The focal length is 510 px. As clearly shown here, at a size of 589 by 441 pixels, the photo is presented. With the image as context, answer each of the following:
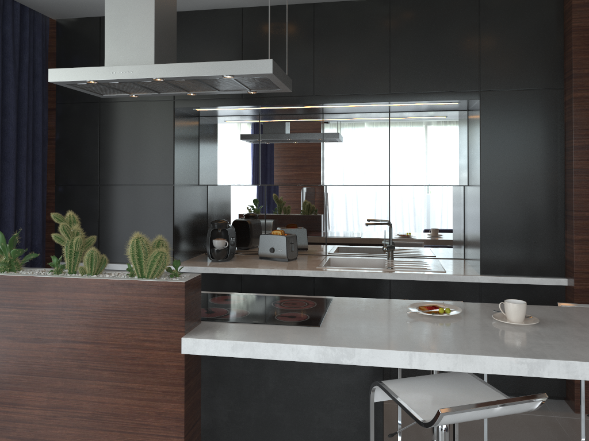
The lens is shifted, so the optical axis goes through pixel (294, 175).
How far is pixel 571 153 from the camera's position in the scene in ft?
9.86

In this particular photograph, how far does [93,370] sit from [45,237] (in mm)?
2063

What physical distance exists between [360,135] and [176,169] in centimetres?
138

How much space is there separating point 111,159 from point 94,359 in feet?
6.32

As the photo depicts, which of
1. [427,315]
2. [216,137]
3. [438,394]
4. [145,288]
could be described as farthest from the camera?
[216,137]

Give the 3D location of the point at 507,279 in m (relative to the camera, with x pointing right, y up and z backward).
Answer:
(1.31, -0.65, -3.13)

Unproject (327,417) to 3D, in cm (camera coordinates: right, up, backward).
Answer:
(13, -96, -201)

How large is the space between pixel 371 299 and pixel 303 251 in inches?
61.9

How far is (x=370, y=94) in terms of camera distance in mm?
3340

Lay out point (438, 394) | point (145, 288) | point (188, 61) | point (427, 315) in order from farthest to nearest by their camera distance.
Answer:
point (188, 61) > point (427, 315) > point (145, 288) > point (438, 394)

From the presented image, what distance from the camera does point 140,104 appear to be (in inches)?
143

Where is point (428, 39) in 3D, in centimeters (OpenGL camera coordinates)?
(86, 87, -327)

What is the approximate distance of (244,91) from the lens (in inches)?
100

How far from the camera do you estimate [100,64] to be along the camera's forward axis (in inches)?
145

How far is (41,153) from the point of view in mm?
3641

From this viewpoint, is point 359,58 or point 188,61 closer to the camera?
point 359,58

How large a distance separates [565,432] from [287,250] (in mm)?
1979

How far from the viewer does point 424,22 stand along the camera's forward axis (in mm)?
3274

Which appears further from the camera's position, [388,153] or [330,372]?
[388,153]

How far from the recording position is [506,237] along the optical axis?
3.17 meters

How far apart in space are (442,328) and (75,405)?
149cm

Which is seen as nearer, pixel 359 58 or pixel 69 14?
pixel 359 58

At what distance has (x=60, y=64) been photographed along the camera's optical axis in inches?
147
